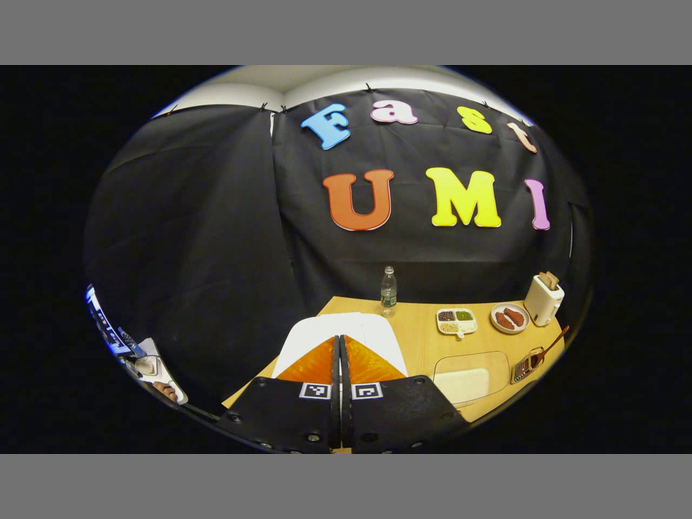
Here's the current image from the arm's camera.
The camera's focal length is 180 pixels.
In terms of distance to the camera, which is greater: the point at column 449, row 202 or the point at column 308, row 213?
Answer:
Out of the point at column 449, row 202 and the point at column 308, row 213, the one further from the camera is the point at column 308, row 213.
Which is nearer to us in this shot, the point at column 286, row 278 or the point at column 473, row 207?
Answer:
Between the point at column 286, row 278 and the point at column 473, row 207, the lens is nearest to the point at column 473, row 207.
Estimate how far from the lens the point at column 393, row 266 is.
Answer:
From where the picture was taken, the point at column 393, row 266 is about 0.688 m away.
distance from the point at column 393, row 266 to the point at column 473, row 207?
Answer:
From the point at column 393, row 266 to the point at column 473, row 207 it is 0.446 m.
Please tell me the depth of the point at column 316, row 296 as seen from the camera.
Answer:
The camera sees the point at column 316, row 296 at a depth of 0.840 m.
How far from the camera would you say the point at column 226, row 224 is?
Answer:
The distance from the camera to the point at column 226, row 224 is 0.572 m.
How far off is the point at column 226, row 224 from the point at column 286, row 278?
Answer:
Straight-line distance, the point at column 286, row 278 to the point at column 226, row 224: 0.435 m.
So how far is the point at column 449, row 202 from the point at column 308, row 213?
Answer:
The segment joining the point at column 449, row 202 and the point at column 308, row 213 has a length of 0.620 m.
